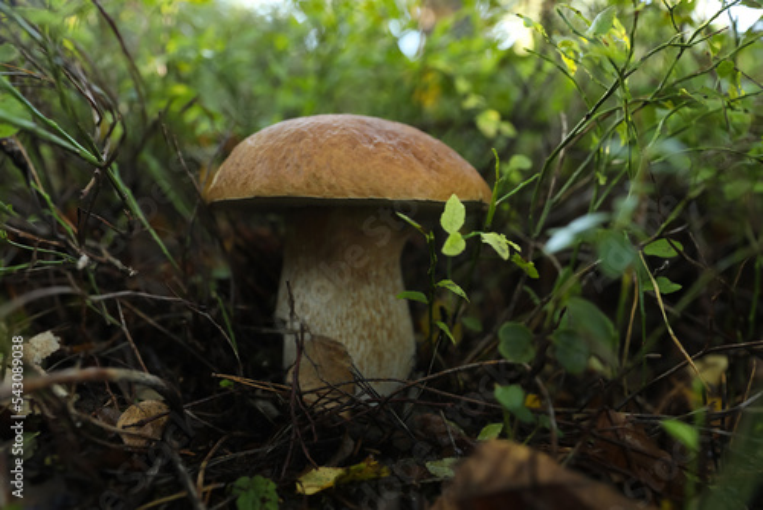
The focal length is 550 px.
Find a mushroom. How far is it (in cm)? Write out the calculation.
Location: (345, 225)
Edges: (327, 115), (379, 393)
Apparent size = √((379 − 327)² + (393 − 115)²) = 283 px
Actual size ≈ 12.7 cm
Depth = focal length × actual size ÷ apparent size = 550 × 12.7 ÷ 283 = 24.7 cm
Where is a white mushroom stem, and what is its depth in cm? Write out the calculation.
Location: (348, 287)
Edges: (316, 208), (389, 391)
Apparent size = √((389 − 316)² + (391 − 208)²) = 197 px
Actual size ≈ 9.7 cm
Depth = focal length × actual size ÷ apparent size = 550 × 9.7 ÷ 197 = 27.1 cm
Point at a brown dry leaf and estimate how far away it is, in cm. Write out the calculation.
Location: (634, 454)
Edges: (595, 425), (681, 489)
Apparent size = √((681 − 595)² + (489 − 425)²) = 107 px
Actual size ≈ 3.7 cm
Depth = focal length × actual size ÷ apparent size = 550 × 3.7 ÷ 107 = 19.0 cm
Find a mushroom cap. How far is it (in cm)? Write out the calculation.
Location: (345, 164)
Edges: (220, 167), (482, 179)
Apparent size = √((482 − 220)² + (179 − 167)²) = 262 px
Actual size ≈ 11.0 cm
Depth = focal length × actual size ÷ apparent size = 550 × 11.0 ÷ 262 = 23.1 cm
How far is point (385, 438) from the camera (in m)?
0.22
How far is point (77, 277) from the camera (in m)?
0.26
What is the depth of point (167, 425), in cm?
21.1
